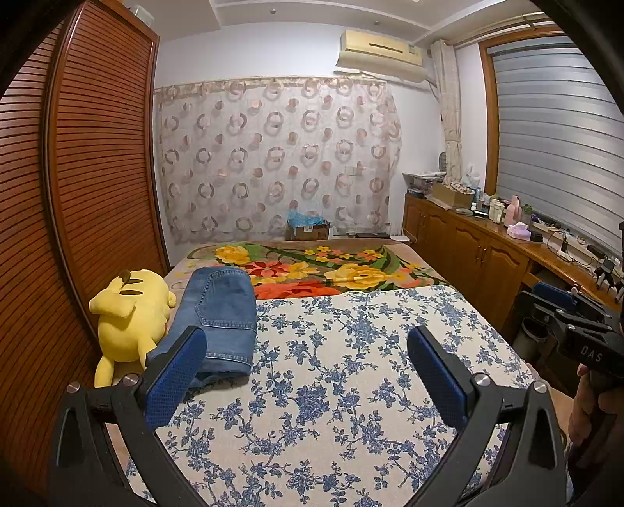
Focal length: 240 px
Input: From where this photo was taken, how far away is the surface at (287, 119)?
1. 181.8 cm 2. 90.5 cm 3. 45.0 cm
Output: 1
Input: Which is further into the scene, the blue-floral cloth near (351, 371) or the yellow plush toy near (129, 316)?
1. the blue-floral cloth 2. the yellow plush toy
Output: 2
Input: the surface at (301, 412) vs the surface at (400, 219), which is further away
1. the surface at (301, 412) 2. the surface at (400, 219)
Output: 2
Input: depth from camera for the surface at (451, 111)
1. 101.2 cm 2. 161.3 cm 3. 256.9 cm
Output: 2
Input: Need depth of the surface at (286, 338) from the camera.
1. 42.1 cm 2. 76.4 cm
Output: 1
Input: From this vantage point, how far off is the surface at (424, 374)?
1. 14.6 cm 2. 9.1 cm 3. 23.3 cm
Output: 2
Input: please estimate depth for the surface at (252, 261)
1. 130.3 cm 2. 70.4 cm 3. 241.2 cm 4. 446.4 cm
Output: 1
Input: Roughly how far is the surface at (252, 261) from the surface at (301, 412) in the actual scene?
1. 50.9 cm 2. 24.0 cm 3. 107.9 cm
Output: 3
